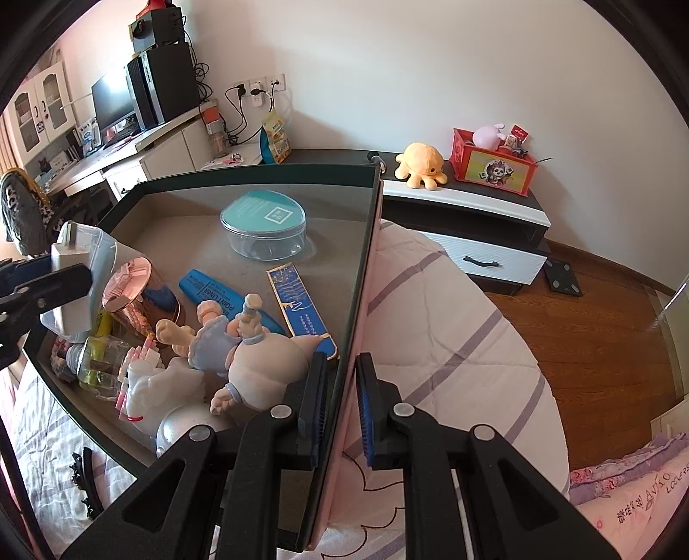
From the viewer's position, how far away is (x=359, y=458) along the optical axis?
0.388 ft

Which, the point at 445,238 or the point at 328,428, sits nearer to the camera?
the point at 328,428

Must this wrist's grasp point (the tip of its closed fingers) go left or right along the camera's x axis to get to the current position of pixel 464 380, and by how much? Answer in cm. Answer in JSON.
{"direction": "right", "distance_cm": 7.2}

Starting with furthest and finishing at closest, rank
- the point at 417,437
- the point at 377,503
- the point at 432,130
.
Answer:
the point at 432,130 > the point at 377,503 > the point at 417,437

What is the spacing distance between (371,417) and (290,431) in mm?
25

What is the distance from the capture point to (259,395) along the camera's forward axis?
0.10 meters

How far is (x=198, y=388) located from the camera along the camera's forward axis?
0.11 m

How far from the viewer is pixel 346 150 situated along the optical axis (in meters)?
1.05

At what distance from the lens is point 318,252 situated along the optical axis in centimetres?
20.6

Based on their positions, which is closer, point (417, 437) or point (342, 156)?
point (417, 437)

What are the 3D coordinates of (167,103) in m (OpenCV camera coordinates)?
(-0.695, -0.773, 0.686)

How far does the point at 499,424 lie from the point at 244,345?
5.64 inches

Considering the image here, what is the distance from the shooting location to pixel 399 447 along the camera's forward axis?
0.06 meters

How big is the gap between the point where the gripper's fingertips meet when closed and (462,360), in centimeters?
7.5

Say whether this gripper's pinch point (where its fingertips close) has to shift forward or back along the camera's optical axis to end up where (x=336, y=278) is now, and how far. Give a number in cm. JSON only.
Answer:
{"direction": "forward", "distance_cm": 6.1}

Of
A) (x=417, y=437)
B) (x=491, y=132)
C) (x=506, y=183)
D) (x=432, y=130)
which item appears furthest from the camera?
(x=432, y=130)

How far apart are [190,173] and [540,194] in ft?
4.70

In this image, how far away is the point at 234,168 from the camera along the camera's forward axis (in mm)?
206

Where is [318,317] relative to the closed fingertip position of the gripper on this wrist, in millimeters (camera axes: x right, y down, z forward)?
(-13, -24, 23)

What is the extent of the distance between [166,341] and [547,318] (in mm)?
1329

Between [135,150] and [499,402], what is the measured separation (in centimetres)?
109.6

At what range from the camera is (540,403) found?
122mm

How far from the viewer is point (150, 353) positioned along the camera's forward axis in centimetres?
11.8

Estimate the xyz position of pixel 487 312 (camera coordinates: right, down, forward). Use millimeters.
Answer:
(104, 12, 166)

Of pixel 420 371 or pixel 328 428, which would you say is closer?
pixel 328 428

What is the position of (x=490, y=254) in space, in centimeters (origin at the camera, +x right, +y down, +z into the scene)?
(57.8, -15.6, 89.0)

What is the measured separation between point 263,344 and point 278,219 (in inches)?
4.08
